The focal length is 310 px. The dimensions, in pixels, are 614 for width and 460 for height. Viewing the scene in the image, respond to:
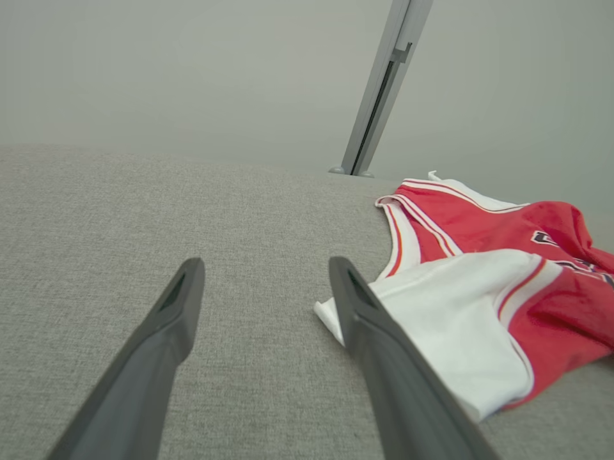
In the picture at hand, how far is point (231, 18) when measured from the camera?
1.758 feet

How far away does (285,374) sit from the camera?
0.156m

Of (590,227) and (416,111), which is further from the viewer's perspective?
(416,111)

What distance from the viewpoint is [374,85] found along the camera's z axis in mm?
636

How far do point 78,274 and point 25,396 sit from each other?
0.246 feet

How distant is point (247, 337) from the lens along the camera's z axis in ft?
0.548

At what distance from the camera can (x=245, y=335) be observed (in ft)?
0.549

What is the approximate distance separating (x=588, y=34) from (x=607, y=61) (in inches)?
3.22

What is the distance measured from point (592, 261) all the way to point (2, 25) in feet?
2.928

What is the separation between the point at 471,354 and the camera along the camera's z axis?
16.5cm

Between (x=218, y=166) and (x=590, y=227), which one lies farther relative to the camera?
(x=590, y=227)

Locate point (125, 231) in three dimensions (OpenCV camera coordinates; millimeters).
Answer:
(-133, 1, 216)

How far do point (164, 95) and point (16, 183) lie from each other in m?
0.405

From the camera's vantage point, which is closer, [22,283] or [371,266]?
[22,283]

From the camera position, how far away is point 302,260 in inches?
8.95

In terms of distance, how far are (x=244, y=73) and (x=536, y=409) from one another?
2.032 ft

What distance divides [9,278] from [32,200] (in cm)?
9.3

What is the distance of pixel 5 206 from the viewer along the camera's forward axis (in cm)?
21.6

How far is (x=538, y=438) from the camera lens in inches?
6.50

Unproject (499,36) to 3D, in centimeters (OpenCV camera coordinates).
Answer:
(35.5, -35.7, 61.1)

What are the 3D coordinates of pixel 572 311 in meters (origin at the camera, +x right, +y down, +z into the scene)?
(0.162, 0.050, 0.199)

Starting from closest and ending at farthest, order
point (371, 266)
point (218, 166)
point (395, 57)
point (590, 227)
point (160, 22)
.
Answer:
point (371, 266) → point (218, 166) → point (590, 227) → point (160, 22) → point (395, 57)

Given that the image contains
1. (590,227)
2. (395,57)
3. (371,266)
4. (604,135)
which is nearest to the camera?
(371,266)
